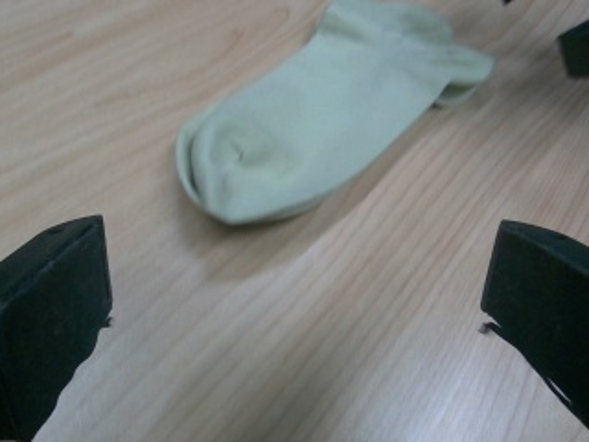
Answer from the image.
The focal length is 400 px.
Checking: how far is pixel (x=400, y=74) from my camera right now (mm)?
Pixel (x=400, y=74) sits 215 mm from the camera.
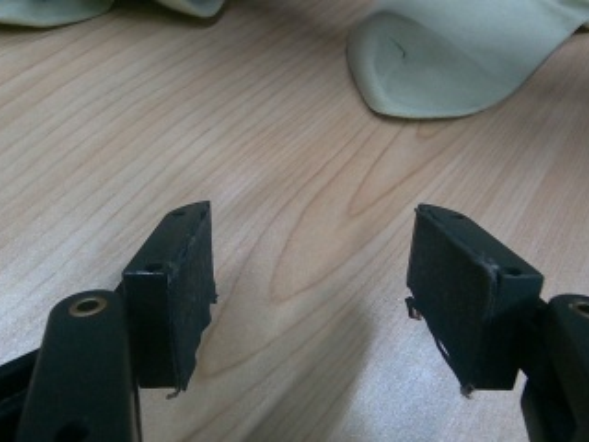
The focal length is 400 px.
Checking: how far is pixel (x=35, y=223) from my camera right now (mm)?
Pixel (x=35, y=223) sits 112 mm from the camera.
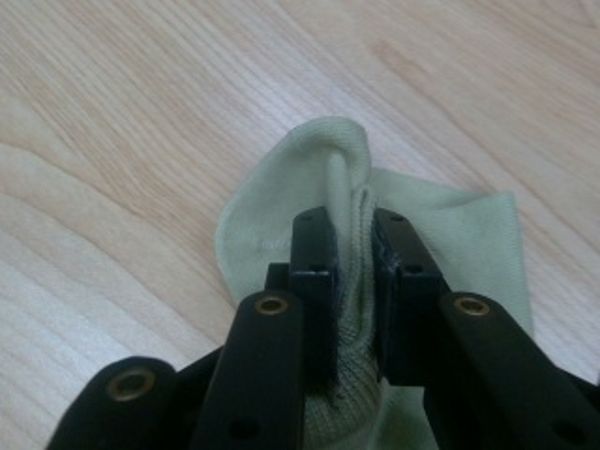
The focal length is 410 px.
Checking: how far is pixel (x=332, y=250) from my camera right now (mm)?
Pixel (x=332, y=250) sits 83 mm from the camera.
